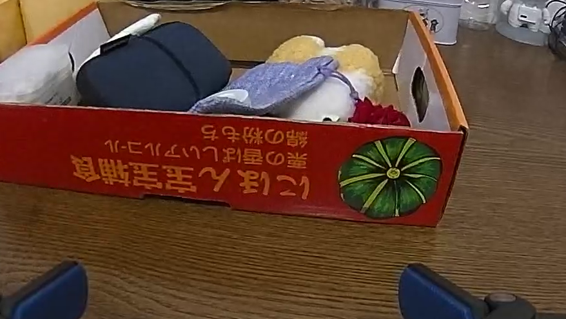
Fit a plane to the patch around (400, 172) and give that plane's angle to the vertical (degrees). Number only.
2
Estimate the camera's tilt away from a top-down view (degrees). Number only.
56
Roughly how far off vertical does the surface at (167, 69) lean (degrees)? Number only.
47
